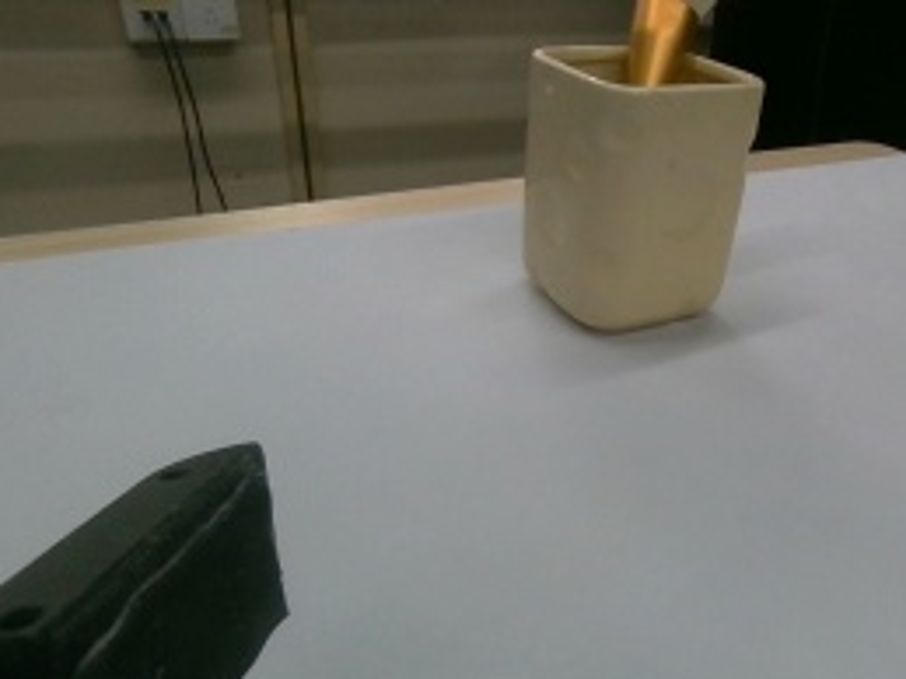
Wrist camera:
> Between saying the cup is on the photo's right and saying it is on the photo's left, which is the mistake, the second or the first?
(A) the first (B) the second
(B)
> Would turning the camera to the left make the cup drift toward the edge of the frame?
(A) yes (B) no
(A)
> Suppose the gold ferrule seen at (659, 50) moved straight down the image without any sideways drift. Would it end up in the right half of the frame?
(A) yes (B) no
(A)
